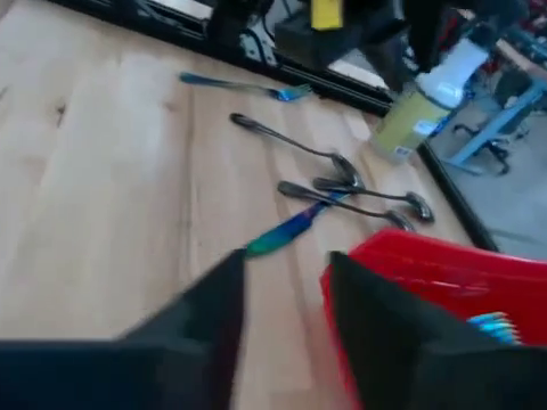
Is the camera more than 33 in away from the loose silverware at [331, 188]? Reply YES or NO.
NO
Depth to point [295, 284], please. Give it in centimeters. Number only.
34.0
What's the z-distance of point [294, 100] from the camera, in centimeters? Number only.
57.1
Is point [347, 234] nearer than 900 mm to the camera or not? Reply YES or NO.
YES
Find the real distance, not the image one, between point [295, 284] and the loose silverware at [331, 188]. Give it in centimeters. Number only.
15.8
